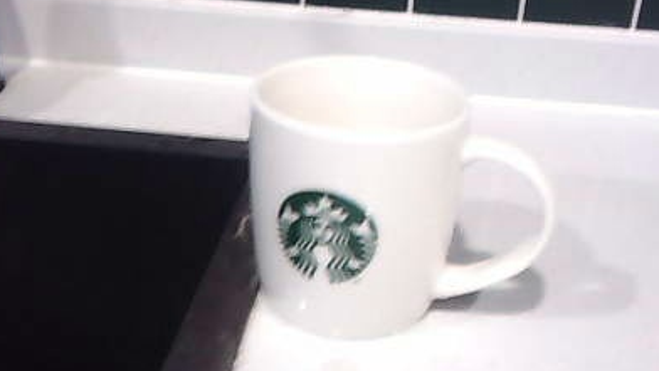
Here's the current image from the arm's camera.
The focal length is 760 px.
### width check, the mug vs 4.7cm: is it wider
yes

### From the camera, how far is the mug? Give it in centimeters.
It's 27.1cm away.

